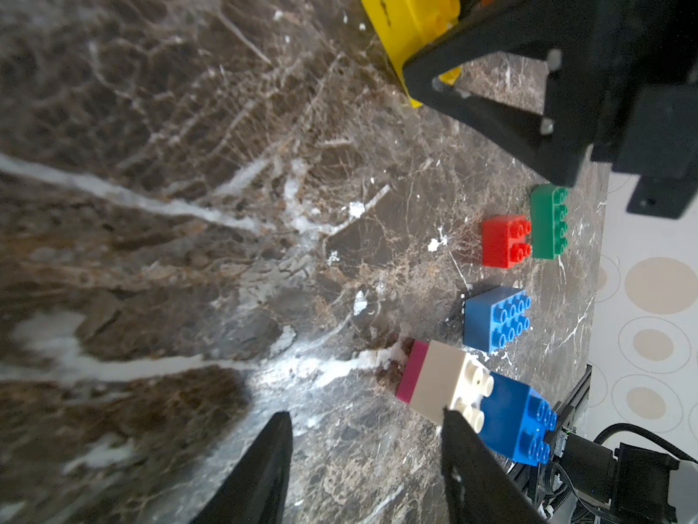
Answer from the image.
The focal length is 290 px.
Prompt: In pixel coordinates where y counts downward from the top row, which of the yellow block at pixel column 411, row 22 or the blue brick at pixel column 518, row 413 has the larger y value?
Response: The blue brick.

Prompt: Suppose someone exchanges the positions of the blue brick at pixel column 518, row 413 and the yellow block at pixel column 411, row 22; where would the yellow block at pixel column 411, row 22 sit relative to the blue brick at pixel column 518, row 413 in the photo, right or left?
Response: Right.

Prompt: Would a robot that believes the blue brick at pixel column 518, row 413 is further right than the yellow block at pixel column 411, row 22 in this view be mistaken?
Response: No.

